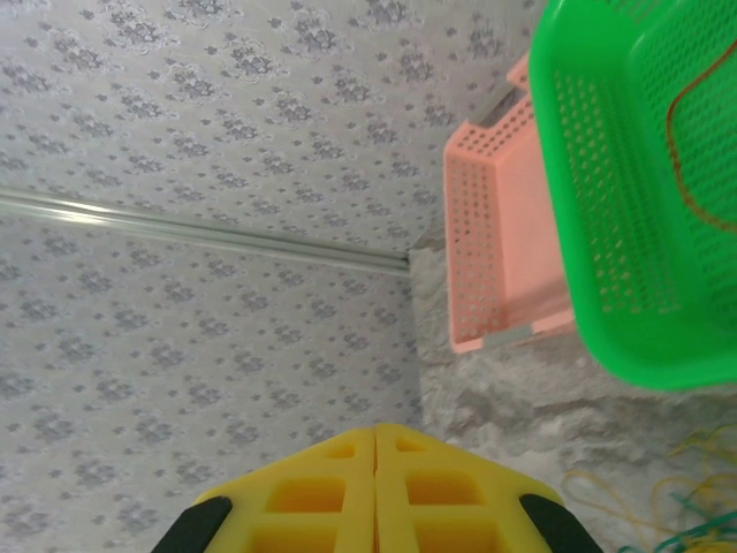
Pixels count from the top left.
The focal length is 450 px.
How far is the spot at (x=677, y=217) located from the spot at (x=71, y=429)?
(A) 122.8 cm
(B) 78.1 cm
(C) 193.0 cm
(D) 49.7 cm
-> (B)
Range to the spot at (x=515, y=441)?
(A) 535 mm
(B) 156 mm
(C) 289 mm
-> (A)
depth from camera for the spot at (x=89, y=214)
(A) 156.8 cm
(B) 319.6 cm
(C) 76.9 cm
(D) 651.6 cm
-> (C)
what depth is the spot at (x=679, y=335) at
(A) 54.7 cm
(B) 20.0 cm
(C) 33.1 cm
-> (C)
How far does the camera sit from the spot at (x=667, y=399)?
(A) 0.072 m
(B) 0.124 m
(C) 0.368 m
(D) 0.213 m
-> (C)
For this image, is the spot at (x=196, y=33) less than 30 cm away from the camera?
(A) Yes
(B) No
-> (B)
